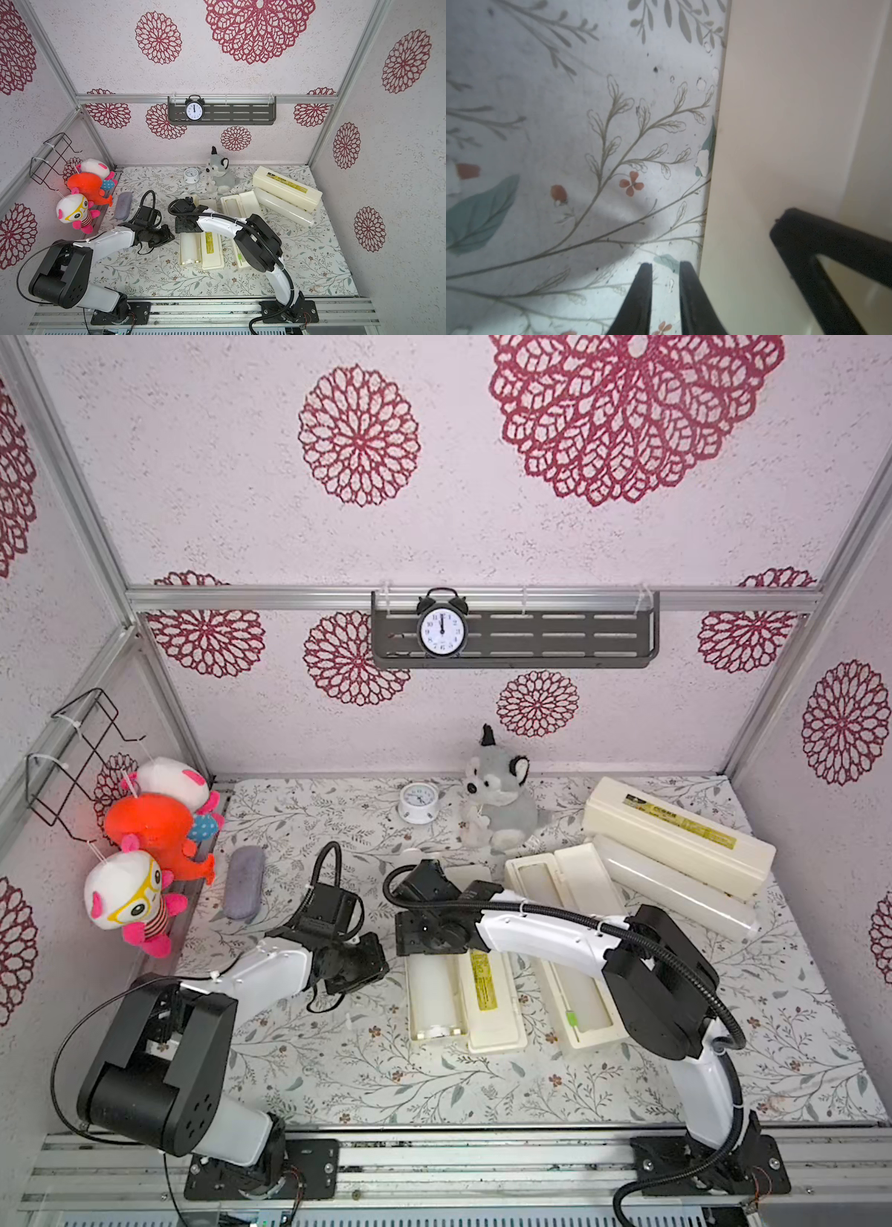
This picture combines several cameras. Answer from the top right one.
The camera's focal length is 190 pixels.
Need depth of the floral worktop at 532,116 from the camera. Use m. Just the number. 0.074
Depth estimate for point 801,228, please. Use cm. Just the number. 7.9
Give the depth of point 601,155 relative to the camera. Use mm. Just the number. 90
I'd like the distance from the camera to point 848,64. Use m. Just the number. 0.065
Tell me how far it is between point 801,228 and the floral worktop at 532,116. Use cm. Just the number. 11.8
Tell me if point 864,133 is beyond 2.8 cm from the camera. yep
